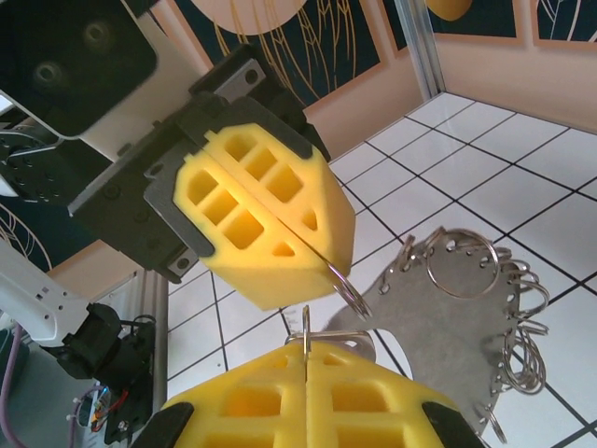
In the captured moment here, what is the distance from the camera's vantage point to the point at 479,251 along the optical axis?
0.392 ft

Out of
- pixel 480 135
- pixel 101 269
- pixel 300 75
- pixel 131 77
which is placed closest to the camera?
pixel 131 77

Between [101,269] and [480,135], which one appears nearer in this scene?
[480,135]

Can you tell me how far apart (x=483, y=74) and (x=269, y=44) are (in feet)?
1.33

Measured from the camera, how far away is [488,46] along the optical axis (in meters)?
0.63

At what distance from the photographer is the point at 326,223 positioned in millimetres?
106

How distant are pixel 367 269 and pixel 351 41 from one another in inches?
19.28

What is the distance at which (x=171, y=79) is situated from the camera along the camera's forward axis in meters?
0.14

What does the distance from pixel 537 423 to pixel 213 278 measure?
520mm

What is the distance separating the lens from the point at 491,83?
0.67 meters

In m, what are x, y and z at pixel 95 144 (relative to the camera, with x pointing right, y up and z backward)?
(-0.077, 0.032, -0.139)

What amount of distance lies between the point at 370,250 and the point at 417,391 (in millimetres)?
482

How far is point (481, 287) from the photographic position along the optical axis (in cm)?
12.2

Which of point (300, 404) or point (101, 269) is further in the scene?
point (101, 269)

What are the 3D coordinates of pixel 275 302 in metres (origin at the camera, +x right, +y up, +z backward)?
(-0.008, -0.025, -0.123)

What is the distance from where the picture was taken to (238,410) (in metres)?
0.07

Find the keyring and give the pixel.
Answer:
(467,297)

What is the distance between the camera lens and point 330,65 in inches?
29.69
